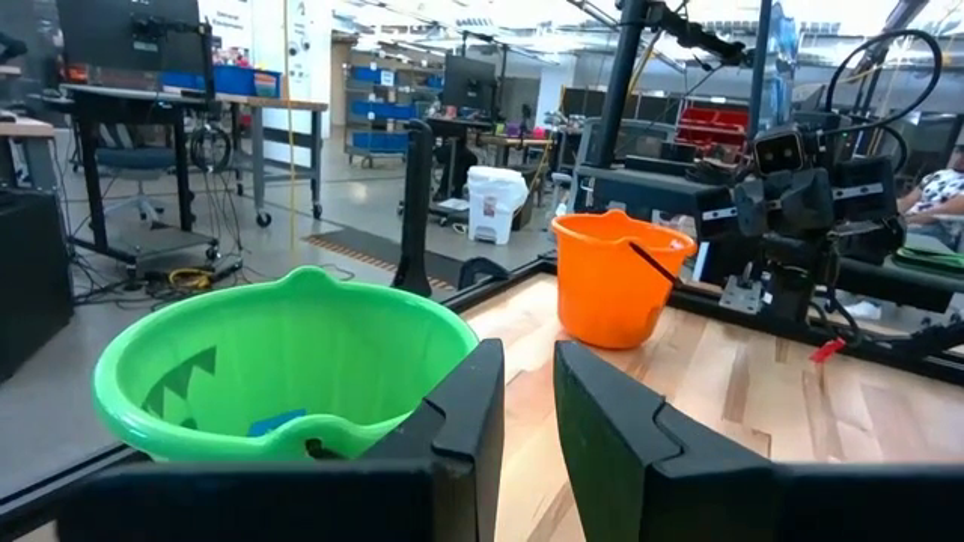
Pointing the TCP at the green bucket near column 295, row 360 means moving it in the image down.
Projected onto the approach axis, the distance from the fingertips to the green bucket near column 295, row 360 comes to 159 millimeters.
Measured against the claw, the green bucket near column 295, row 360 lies left.
